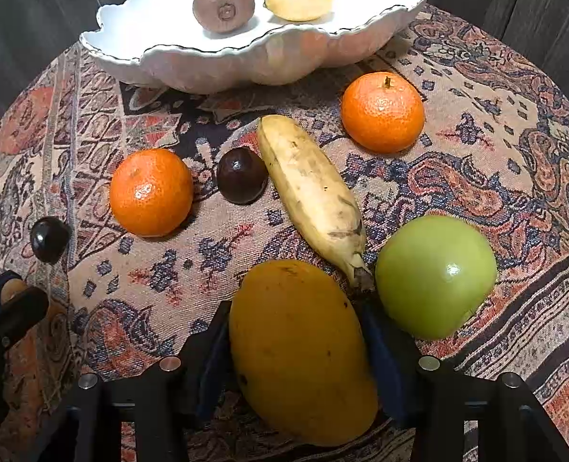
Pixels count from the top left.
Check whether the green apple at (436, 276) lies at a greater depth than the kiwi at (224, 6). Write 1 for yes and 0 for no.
0

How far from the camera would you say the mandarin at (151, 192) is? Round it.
13 cm

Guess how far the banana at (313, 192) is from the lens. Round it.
12 cm

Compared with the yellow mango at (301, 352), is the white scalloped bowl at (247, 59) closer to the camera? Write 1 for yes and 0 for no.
0

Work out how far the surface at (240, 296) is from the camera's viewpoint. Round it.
10 cm

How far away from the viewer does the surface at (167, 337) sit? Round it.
12 cm

